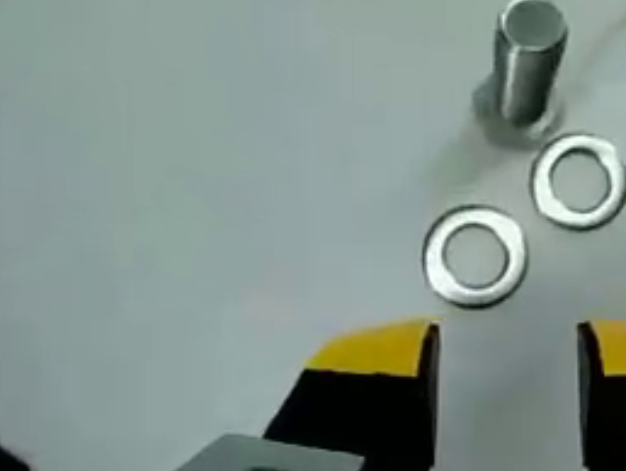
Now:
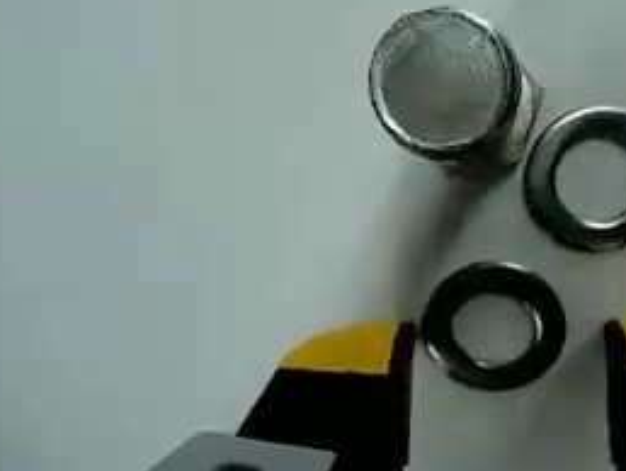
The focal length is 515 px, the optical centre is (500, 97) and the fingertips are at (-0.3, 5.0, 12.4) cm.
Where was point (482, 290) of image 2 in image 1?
[475, 226]
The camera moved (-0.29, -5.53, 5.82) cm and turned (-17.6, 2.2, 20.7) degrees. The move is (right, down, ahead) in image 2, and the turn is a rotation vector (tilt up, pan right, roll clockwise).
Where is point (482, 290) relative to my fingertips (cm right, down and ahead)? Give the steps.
In image 1: (475, 226)
Lens distortion: small
Without the rotation = (475, 226) rotated by (17.6, -2.2, -20.7) degrees = (474, 73)
Shift in y = 73 - 290 = -217 px
Pixels from centre = 73 - 97 = -24 px
Depth = (focal length * move down - pixels from centre * move ahead) / shift = (515 * (-5.53) - (-24) * 5.82) / (-217) = (-2847.95 - (-139.68)) / (-217) = -2708.27 / (-217) = 12.5 cm
Right of the camera ~ -0.4 cm
Down from the camera ~ 4.9 cm
From the fingertips = (right, down, depth) - fingertips = (-0.4, 4.9, 12.5) - (-0.3, 5.0, 12.4) = (-0.1, -0.1, 0.1) cm
Between the fingers? yes
